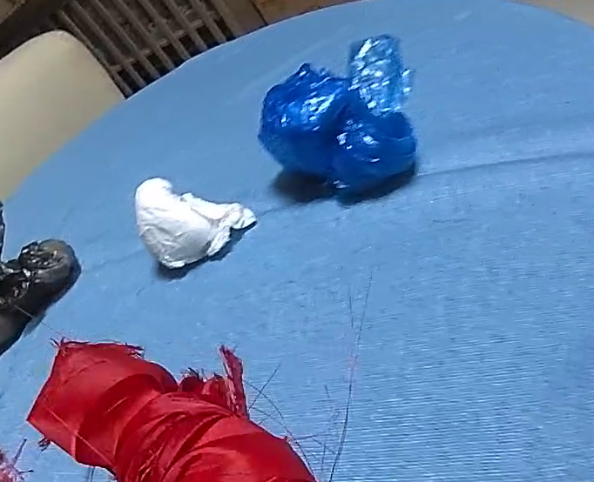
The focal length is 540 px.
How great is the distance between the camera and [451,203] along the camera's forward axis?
27.1 cm

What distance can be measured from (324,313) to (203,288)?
0.303ft

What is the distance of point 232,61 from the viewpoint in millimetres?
644

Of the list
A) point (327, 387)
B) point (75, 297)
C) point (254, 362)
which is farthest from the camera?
point (75, 297)

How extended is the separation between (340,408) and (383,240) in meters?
0.10

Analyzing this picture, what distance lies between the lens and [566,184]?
0.802ft

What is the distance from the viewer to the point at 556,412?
166 mm

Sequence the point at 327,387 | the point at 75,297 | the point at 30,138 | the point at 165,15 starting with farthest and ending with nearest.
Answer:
the point at 165,15
the point at 30,138
the point at 75,297
the point at 327,387

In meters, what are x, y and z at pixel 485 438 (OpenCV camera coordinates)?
(0.068, 0.065, 0.172)

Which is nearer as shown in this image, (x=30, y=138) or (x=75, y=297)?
(x=75, y=297)

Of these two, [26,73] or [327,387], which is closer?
[327,387]

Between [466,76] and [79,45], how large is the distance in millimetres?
880

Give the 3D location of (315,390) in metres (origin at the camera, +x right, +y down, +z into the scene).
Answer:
(0.009, 0.063, 0.222)

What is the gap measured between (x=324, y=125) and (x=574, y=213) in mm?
138

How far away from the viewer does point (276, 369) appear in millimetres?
241

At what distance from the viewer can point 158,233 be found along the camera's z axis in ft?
1.05

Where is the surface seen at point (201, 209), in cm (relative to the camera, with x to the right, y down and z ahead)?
(-5.7, -2.0, 32.4)

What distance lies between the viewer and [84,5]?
6.669 ft

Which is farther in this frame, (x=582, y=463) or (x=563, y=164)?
(x=563, y=164)

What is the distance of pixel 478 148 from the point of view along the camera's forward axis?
0.30 m

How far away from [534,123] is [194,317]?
0.23m

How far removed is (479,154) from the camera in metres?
0.29

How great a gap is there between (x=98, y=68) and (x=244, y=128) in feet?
2.35
